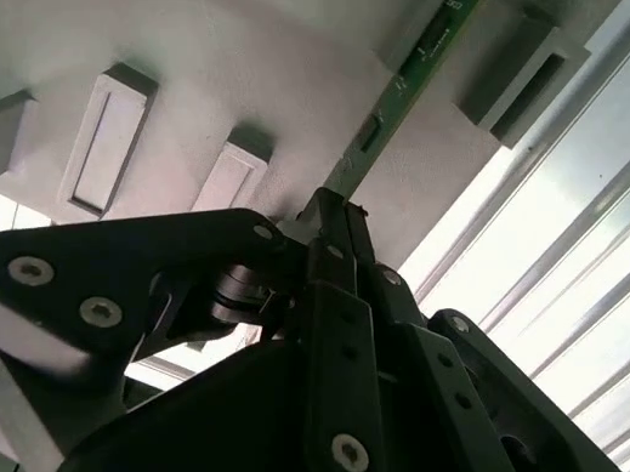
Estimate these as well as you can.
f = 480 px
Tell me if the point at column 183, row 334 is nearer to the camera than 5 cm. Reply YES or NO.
NO
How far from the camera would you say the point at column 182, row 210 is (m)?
About 0.196 m
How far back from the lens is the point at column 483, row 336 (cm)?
About 12.4 cm
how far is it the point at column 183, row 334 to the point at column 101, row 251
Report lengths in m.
About 0.029 m
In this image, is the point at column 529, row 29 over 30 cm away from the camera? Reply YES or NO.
NO
